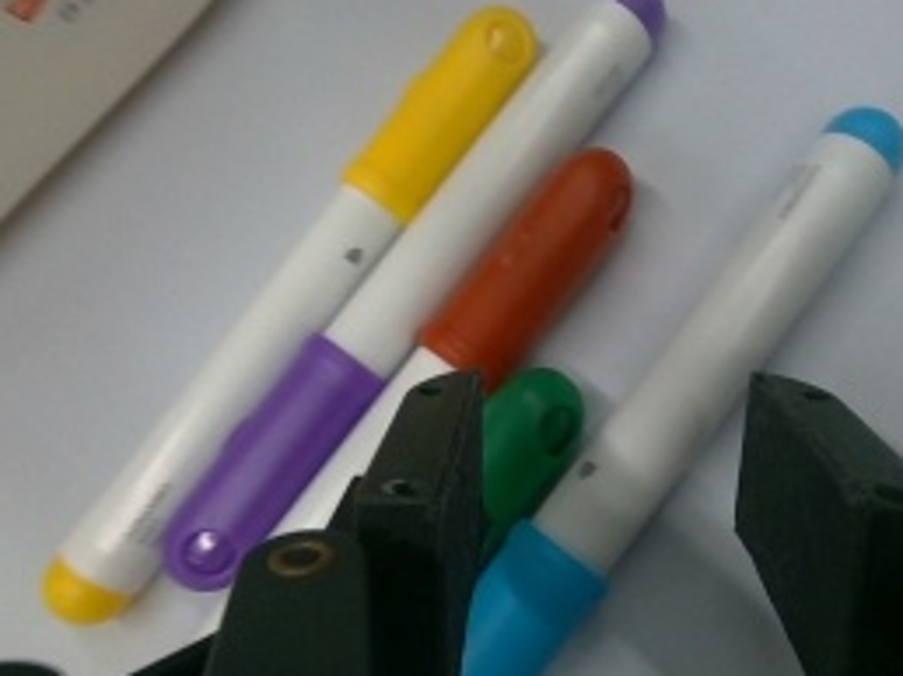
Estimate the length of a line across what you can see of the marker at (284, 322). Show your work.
Physical size ≈ 13.5 cm
Opposite edges: (63, 619), (516, 14)
Size in the image = √((516 − 63)² + (619 − 14)²) = 756 px
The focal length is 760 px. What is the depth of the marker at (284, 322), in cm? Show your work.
Distance = focal length × physical size ÷ size in the image = 760 × 13.5 ÷ 756 = 13.6 cm
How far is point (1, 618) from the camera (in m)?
0.14
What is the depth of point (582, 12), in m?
0.14
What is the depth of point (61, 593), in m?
0.13
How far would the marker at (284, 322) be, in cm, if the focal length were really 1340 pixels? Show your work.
Distance = focal length × physical size ÷ size in the image = 1340 × 13.5 ÷ 756 = 23.9 cm
